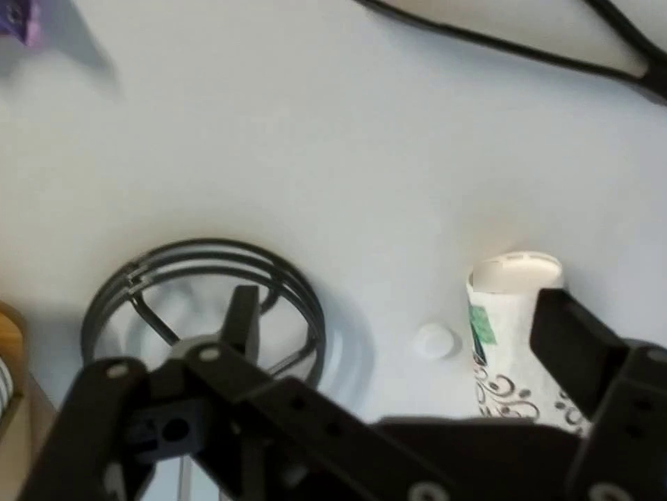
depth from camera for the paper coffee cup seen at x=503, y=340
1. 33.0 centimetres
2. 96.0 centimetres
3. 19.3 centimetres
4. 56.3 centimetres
1
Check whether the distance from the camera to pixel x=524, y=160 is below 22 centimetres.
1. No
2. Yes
1
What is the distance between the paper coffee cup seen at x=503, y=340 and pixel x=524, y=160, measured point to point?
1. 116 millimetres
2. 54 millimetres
1
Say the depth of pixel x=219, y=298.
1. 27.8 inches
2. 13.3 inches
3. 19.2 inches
2
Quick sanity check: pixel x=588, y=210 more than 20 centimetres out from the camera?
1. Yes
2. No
1
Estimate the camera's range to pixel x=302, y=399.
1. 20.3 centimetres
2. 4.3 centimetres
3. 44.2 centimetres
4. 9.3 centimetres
4
